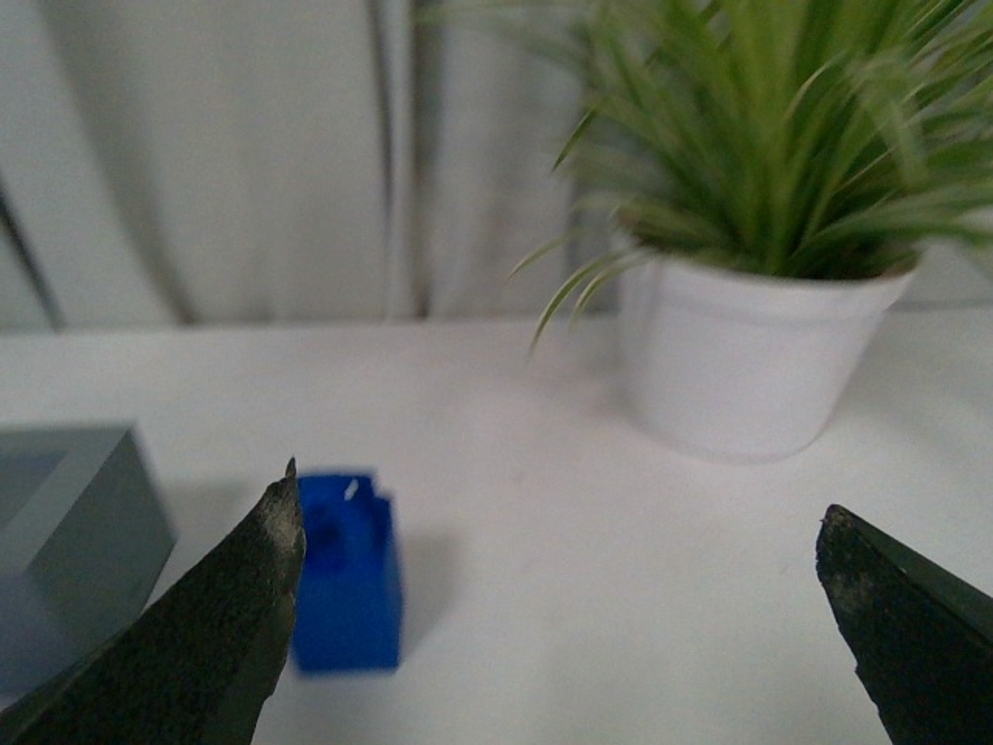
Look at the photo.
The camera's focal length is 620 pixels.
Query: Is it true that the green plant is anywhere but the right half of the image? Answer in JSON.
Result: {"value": "no"}
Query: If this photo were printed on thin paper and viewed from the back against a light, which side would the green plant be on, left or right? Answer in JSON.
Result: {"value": "left"}
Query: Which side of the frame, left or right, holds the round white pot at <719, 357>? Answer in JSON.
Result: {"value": "right"}
